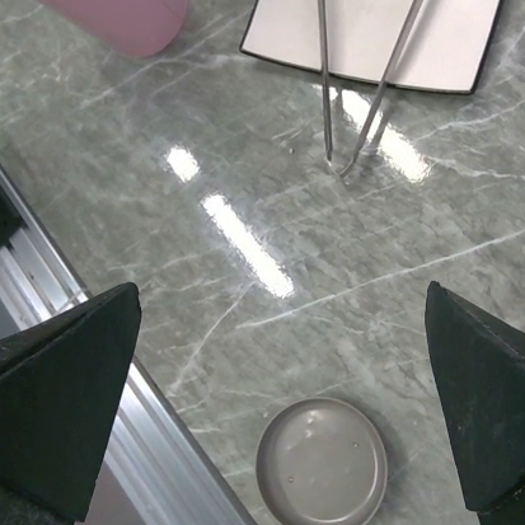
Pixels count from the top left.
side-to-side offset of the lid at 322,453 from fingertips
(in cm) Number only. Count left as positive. -2.8
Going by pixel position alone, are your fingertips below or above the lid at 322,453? above
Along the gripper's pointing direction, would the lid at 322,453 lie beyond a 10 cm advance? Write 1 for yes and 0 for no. 0
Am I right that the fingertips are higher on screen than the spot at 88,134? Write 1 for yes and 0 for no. 0
